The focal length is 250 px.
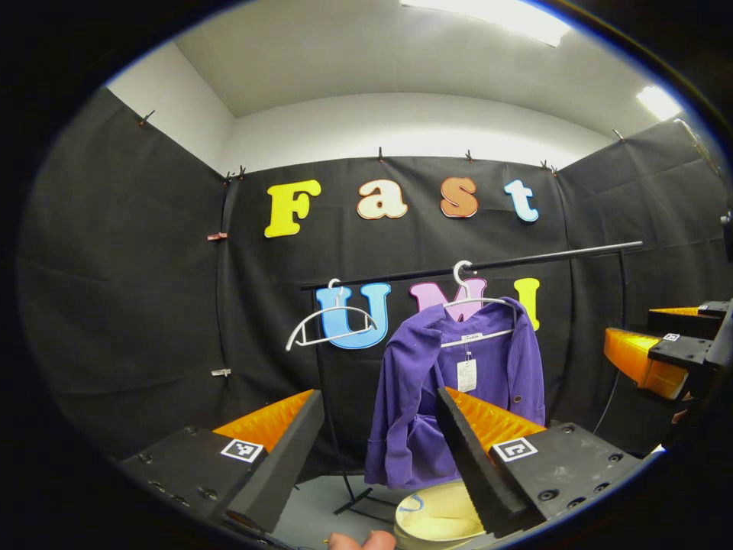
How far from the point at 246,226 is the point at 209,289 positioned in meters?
0.39

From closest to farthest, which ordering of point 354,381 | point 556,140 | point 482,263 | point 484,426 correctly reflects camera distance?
point 484,426 < point 482,263 < point 354,381 < point 556,140

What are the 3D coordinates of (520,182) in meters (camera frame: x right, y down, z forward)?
(0.887, -0.621, 1.126)

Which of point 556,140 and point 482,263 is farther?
point 556,140

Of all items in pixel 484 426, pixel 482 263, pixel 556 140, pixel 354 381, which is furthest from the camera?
pixel 556 140

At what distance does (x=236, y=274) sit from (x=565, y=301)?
1.73 m

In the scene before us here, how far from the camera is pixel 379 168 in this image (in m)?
1.17

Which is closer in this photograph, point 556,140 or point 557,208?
point 557,208

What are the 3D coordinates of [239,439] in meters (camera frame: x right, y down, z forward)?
(-0.060, 0.084, 0.075)

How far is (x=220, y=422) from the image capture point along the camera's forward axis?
77.1 cm

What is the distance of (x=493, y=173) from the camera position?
45.19 inches

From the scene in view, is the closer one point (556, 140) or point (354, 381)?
point (354, 381)

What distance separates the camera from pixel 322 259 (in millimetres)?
1084

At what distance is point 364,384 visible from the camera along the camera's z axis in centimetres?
99.9

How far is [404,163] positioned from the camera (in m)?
1.17

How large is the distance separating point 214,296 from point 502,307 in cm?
115.2

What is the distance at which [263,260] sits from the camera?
42.48 inches

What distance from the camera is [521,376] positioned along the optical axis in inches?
17.39

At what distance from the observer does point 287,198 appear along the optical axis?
3.692ft

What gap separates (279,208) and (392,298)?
73.7cm

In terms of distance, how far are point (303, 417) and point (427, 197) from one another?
47.36 inches

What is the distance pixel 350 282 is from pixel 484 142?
1.60 m

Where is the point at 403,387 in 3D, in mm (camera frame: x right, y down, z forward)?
(66, 234, 400)
